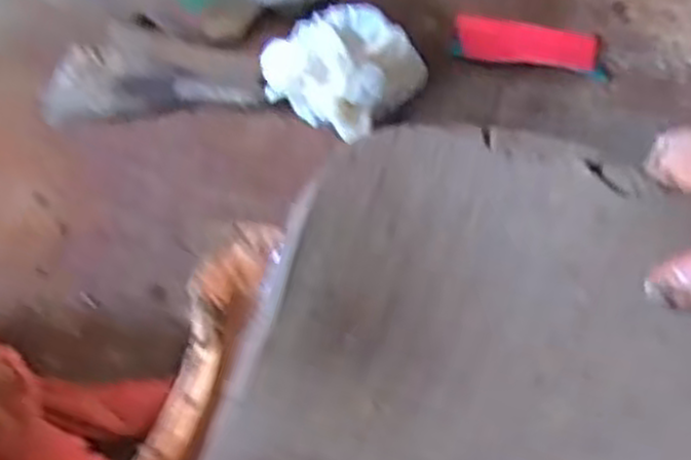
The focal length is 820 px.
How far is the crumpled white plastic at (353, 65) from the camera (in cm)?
59.5
